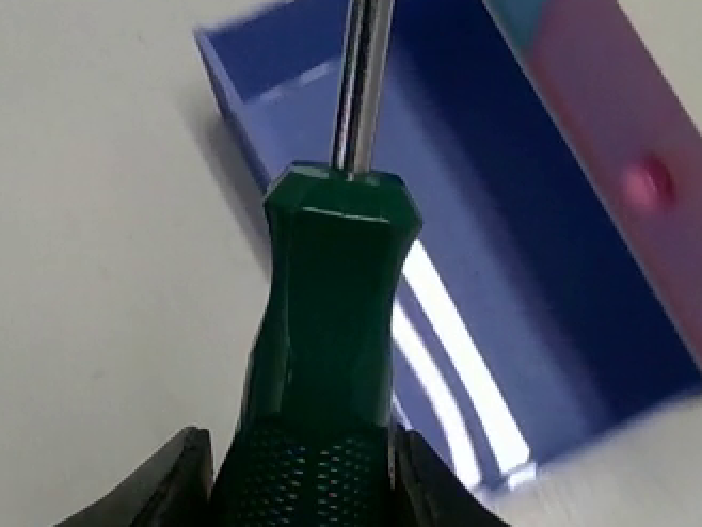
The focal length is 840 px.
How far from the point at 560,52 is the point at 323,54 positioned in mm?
149

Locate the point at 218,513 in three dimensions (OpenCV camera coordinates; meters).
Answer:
(-0.021, 0.039, 0.128)

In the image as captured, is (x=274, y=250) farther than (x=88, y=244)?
No

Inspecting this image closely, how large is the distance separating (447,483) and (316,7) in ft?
1.040

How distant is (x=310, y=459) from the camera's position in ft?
0.405

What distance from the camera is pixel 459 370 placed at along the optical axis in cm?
38.8

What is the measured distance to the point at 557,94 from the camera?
0.326 m

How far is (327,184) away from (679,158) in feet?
0.586

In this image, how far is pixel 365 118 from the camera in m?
0.128

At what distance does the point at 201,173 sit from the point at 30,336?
4.45 inches

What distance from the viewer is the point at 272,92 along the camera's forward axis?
42.9 cm

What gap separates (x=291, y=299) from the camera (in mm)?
125

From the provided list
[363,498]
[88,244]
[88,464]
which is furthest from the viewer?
[88,244]

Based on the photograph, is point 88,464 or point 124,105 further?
point 124,105

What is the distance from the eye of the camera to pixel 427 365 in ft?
1.274

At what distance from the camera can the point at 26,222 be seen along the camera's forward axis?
1.338ft

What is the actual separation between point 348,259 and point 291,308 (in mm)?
11

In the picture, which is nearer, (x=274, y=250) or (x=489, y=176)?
(x=274, y=250)

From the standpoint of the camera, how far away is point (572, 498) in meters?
0.373

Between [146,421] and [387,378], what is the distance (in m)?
0.275

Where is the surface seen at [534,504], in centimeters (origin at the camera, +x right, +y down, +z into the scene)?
(8.3, 10.9, 37.1)

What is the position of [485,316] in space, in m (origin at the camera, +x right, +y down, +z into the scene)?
(0.063, 0.026, 0.395)

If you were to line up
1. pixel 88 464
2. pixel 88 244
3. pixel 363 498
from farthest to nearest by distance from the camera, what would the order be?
pixel 88 244 > pixel 88 464 > pixel 363 498
